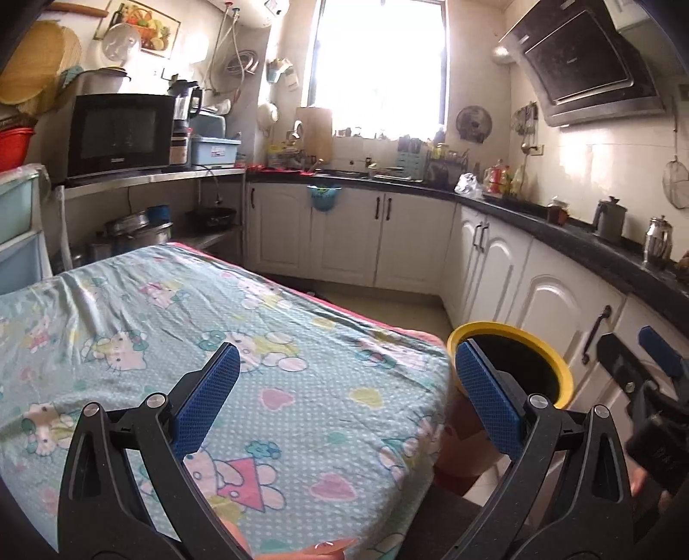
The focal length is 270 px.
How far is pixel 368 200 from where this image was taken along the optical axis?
57.35 inches

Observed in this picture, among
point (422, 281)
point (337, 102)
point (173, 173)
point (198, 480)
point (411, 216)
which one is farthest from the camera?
point (337, 102)

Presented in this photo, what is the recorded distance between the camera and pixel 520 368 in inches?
18.40

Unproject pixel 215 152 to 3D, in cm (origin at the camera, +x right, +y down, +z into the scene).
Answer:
(-69.4, -65.3, 119.9)

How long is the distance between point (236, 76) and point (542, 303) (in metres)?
2.098

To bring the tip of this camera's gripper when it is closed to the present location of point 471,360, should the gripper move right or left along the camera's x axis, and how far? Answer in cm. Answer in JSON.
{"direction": "right", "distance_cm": 5.2}

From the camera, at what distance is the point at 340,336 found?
361mm

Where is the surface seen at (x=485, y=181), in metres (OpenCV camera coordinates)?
(0.966, -0.636, 1.553)

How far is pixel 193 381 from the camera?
0.077m

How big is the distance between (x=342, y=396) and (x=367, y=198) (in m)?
1.323

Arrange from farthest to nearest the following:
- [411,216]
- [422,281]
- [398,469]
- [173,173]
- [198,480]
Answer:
[422,281], [411,216], [173,173], [398,469], [198,480]

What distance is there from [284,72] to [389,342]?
2.235m

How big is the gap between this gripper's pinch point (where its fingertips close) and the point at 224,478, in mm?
161

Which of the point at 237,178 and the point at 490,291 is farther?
the point at 237,178

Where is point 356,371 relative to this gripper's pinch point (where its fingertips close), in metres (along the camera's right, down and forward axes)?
(0.015, 0.081, 0.170)

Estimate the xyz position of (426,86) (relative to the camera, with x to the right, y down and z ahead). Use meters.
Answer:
(0.673, -1.529, 1.689)

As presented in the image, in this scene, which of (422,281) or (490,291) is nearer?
(490,291)

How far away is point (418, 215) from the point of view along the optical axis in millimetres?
1449

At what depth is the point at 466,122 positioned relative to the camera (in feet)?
5.396

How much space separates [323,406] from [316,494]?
100 millimetres

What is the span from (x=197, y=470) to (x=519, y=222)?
2.875 feet

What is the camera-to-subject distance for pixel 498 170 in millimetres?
1416

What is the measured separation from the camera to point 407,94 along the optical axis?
1.735 metres

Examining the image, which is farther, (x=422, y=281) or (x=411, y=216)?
(x=422, y=281)

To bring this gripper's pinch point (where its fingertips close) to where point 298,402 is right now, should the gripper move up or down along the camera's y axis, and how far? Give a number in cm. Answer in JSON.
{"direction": "down", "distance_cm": 9.6}

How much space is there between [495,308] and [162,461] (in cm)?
97.9

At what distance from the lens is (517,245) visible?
2.343 ft
